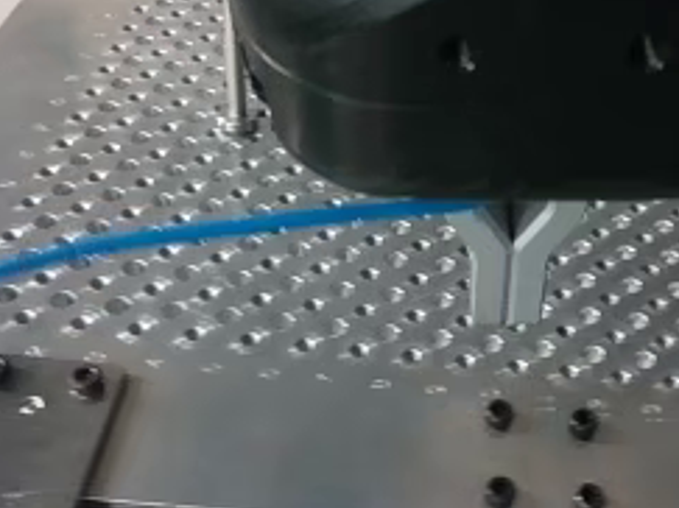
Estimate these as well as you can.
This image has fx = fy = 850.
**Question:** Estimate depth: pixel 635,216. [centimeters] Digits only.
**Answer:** 37.8

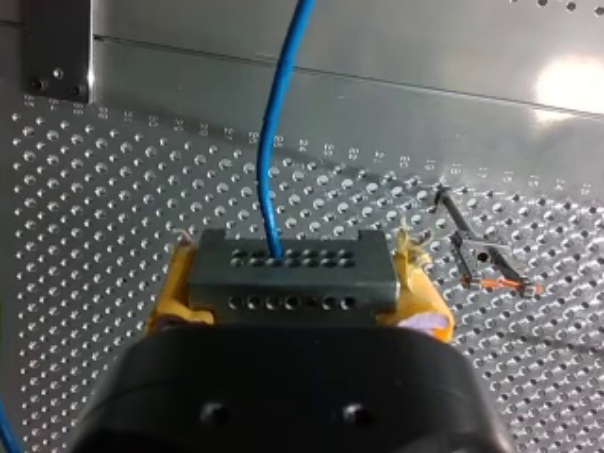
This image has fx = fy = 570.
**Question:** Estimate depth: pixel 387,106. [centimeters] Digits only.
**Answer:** 43.5

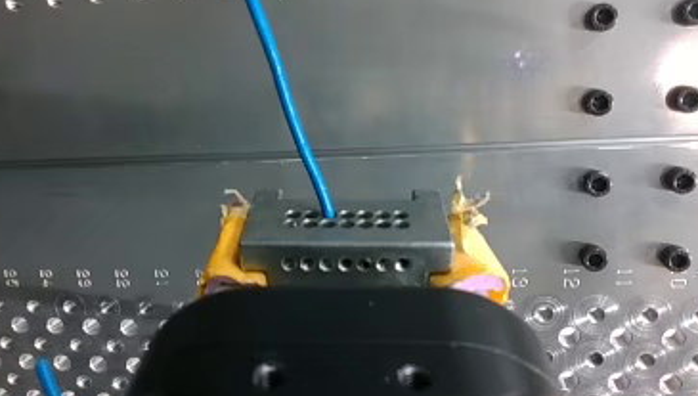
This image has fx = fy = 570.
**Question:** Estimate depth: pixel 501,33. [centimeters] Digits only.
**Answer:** 22.8

